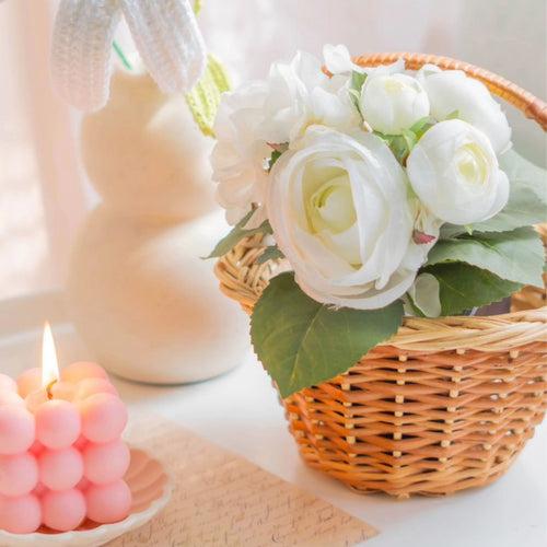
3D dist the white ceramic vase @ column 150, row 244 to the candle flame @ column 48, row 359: 5.8 in.
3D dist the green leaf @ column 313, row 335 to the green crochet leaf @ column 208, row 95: 7.9 in.
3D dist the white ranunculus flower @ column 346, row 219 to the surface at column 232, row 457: 6.5 in.
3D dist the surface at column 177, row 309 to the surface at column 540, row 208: 8.4 in.
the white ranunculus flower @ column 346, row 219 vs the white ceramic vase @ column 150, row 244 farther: The white ceramic vase.
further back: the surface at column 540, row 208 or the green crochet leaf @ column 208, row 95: The green crochet leaf @ column 208, row 95.
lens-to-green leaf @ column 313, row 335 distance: 24.6 in.
